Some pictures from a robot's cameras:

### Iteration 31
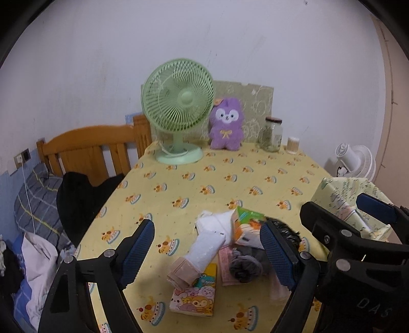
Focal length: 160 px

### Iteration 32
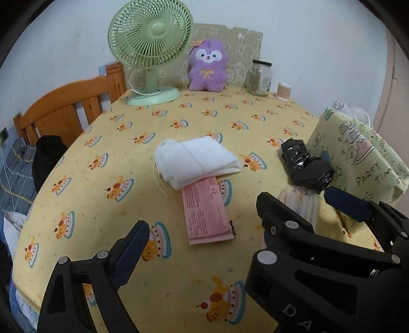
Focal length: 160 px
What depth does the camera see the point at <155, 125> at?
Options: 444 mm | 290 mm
290 mm

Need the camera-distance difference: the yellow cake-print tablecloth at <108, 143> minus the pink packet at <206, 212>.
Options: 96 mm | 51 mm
96 mm

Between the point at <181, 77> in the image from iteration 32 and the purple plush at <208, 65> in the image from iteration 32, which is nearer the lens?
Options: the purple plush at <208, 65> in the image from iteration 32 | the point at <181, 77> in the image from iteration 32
the purple plush at <208, 65> in the image from iteration 32

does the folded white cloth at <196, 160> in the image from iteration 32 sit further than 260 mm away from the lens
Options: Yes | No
No

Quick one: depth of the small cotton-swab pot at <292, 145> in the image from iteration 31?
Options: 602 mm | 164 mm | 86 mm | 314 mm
602 mm

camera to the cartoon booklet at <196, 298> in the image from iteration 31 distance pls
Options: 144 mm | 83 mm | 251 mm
144 mm

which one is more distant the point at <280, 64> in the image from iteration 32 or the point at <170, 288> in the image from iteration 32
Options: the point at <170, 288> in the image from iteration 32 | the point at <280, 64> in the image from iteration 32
the point at <280, 64> in the image from iteration 32

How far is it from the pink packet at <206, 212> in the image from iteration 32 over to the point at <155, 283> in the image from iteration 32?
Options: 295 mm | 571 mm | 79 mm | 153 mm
79 mm

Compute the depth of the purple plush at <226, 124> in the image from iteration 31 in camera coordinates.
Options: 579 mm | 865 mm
579 mm

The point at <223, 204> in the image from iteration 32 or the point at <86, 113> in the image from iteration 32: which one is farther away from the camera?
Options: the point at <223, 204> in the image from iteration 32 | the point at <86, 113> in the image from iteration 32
the point at <86, 113> in the image from iteration 32

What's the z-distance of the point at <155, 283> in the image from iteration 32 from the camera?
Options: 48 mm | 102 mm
102 mm

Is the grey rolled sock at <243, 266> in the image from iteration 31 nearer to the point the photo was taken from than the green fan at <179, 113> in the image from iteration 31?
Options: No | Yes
Yes

